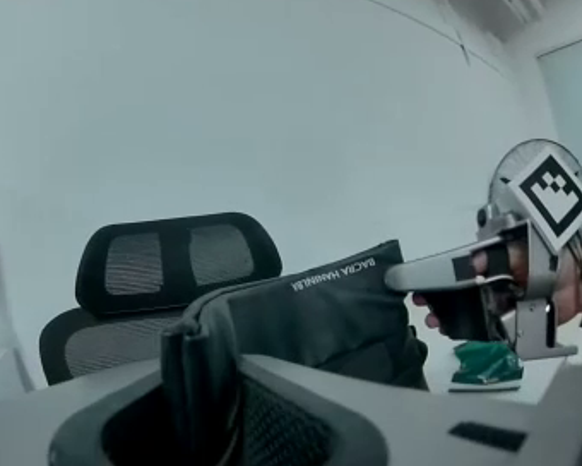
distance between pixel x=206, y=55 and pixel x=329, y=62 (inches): 19.6
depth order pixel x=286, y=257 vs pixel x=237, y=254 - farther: pixel x=286, y=257
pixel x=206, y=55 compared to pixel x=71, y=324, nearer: pixel x=71, y=324
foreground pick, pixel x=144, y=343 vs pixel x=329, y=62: pixel x=144, y=343
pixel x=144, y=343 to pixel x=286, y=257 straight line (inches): 20.8
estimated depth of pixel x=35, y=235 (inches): 18.8
